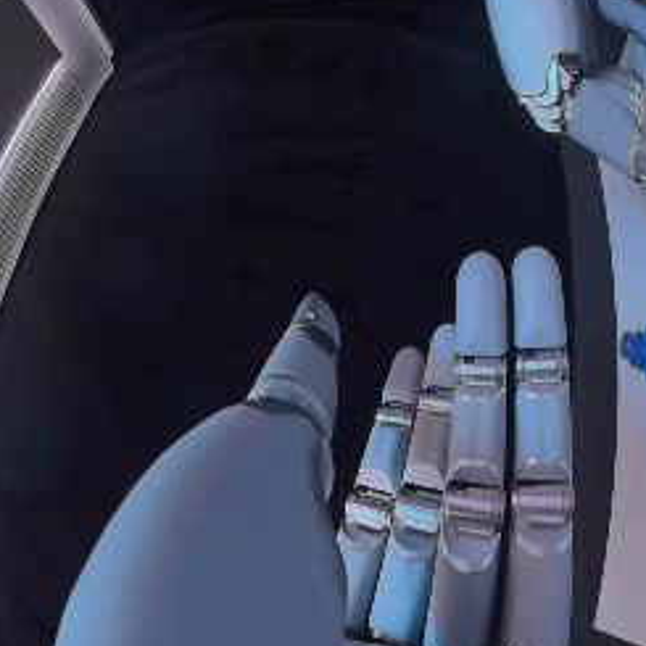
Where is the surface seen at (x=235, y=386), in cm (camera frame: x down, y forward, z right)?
(9.1, 64.8, -16.1)

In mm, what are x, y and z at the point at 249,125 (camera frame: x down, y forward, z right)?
(-417, 892, -181)

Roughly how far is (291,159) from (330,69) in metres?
0.270

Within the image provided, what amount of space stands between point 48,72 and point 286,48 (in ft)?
3.164

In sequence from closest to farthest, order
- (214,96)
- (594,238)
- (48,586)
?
(594,238)
(48,586)
(214,96)

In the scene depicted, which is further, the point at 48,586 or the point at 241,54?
the point at 241,54

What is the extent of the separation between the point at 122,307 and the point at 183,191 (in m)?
0.278

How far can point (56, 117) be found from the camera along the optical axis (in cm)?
111.8

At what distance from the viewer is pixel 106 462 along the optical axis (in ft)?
2.145

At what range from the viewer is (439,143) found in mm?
746

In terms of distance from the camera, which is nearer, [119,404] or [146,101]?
[119,404]

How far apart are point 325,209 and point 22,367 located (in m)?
0.913

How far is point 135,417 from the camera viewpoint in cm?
67.5

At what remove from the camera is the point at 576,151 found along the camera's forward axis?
0.354 metres

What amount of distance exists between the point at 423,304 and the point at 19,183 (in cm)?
138.7

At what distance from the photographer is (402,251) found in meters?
0.674

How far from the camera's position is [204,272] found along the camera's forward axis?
758 millimetres

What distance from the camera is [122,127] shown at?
1.073 meters

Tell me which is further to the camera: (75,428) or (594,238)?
(75,428)

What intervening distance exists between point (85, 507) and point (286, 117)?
2.861 feet

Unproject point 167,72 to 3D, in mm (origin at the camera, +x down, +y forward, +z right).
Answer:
(-733, 1119, -517)

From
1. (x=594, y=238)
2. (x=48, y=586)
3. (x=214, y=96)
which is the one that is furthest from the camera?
(x=214, y=96)

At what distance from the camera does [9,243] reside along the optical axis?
991 millimetres
